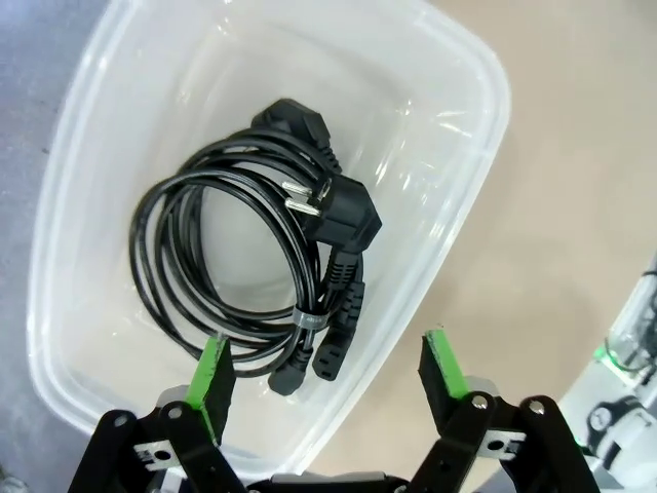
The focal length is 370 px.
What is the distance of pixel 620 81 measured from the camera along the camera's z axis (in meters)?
0.266

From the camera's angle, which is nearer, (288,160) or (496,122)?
(496,122)

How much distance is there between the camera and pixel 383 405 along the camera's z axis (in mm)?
358

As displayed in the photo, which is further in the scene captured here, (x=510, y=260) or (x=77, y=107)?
(x=510, y=260)

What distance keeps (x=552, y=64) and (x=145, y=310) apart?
0.426 m

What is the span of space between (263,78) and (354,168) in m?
0.096

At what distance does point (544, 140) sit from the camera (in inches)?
11.15

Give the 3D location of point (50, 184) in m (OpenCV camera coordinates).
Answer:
(-0.152, -0.037, 0.162)

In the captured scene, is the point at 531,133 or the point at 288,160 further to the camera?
the point at 531,133

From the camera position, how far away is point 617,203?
30.6 centimetres

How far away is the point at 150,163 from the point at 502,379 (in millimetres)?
398

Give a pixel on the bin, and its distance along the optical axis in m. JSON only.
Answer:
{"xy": [482, 114], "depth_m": 0.168}

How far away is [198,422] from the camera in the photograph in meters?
0.090

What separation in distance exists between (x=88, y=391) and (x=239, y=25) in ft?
0.961

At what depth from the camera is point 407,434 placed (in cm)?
37.5

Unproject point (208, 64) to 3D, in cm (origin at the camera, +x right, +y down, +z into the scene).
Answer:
(-8.6, -13.7, 23.7)

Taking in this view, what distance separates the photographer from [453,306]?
0.327m

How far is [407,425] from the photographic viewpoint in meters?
0.370
